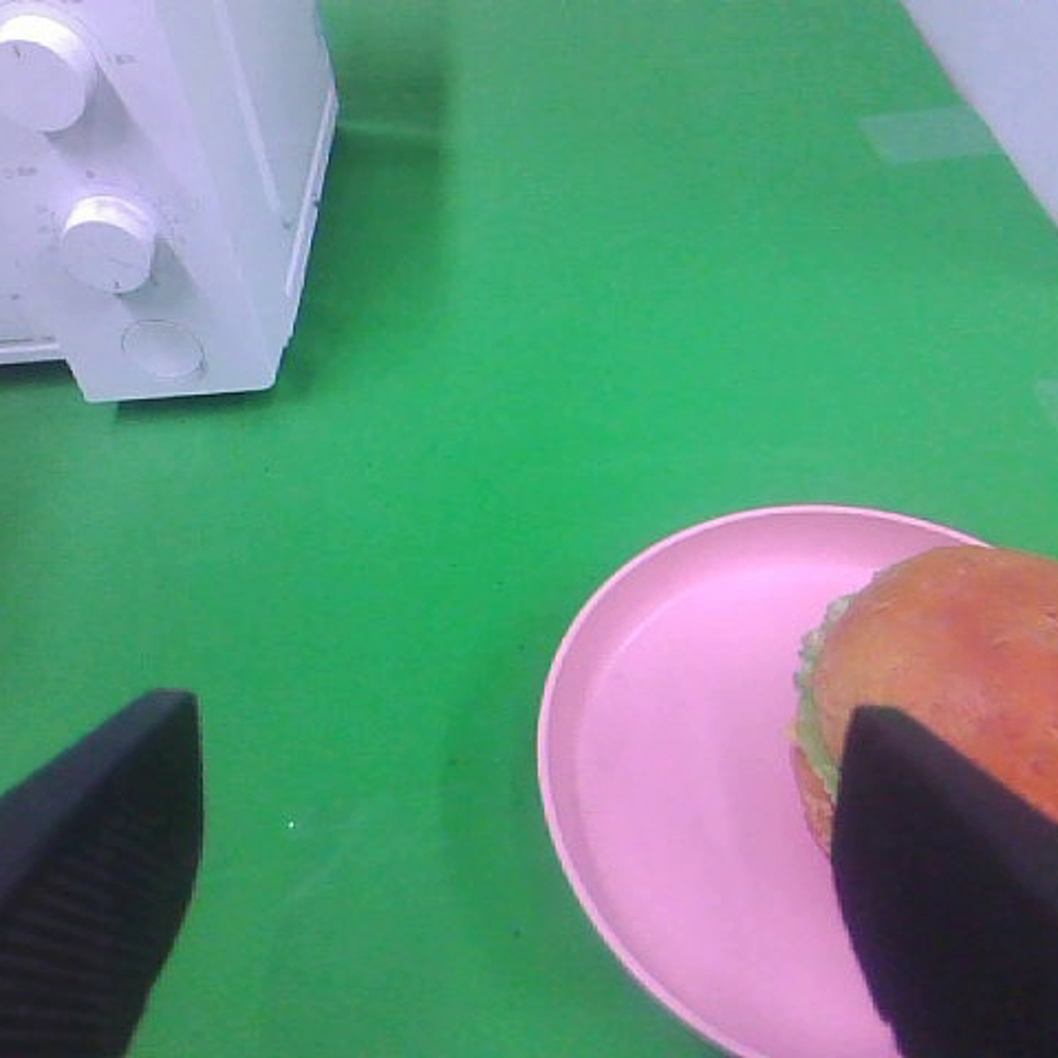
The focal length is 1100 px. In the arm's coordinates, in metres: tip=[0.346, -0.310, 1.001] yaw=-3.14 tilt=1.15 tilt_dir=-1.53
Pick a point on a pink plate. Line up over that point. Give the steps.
Pink plate: pixel (704, 752)
Going straight down, the gripper lands: below the image
Error right in the image: about 0.049 m
Error up in the image: about 0.149 m
Image right, in the arm's axes = (cos(yaw), sin(yaw)) = (cos(-3.14), sin(-3.14)) = (-1.000, -0.002)
Image up, in the arm's axes = (-sin(yaw), cos(yaw)) = (0.002, -1.000)
Move = error right * image right + error up * image up = 0.049 * (-1.000, -0.002) + 0.149 * (0.002, -1.000) = (-0.049, -0.149) m
Target = tip + move = (0.346, -0.310) + (-0.049, -0.149) = (0.297, -0.459) m
Distance to move = sqrt((-0.049)^2 + (-0.149)^2) = 0.157 m
Lined up already (within 0.02 m)? 0.157 >= 0.02, so no
